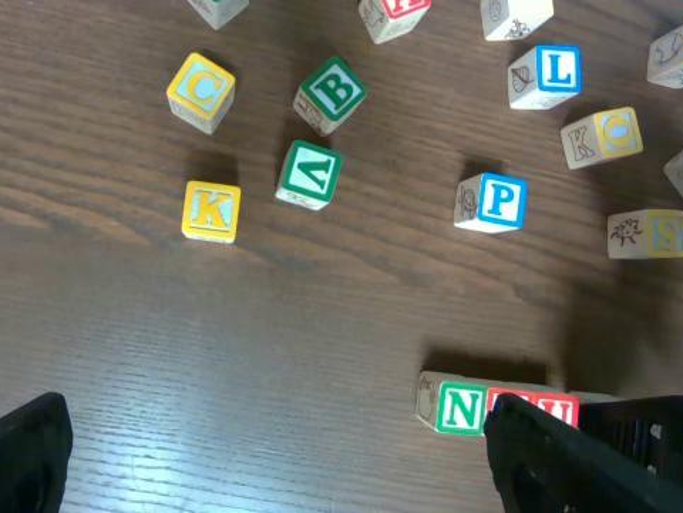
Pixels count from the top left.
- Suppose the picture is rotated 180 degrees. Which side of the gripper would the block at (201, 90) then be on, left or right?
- Right
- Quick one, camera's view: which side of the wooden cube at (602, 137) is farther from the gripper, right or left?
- Right
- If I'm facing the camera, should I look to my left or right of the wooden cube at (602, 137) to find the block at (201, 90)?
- Right
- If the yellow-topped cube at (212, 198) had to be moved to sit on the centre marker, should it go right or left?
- Right
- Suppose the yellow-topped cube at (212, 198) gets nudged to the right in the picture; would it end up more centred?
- Yes
